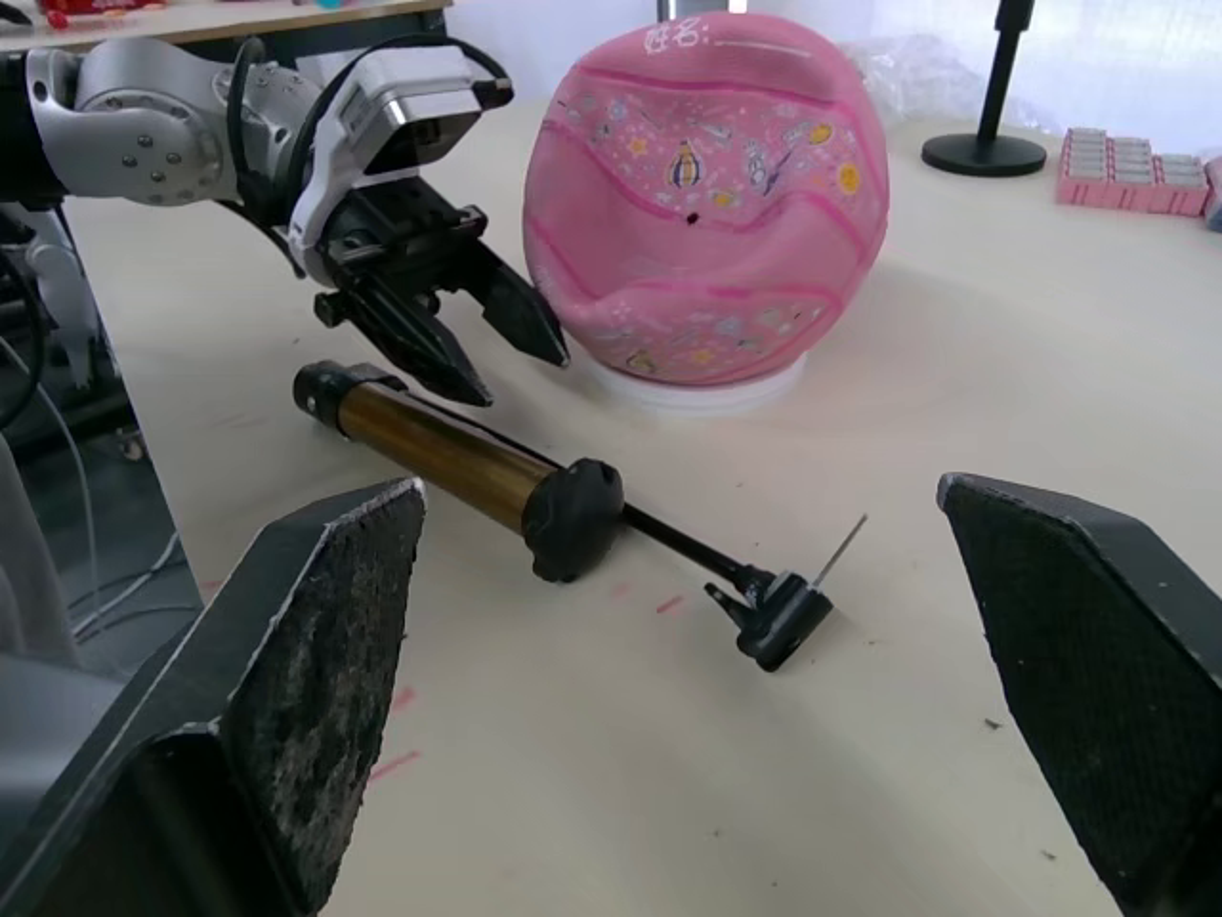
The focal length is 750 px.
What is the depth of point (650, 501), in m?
0.30
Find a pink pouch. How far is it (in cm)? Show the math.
Pixel: (707, 214)
Edge pixels: (526, 199), (888, 199)
Apparent size = 888 - 526 = 362 px
Physical size ≈ 15.8 cm
Distance from the camera = focal length * physical size / apparent size = 750 * 15.8 / 362 = 32.7 cm
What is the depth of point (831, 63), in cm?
31.1
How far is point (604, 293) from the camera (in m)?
0.33
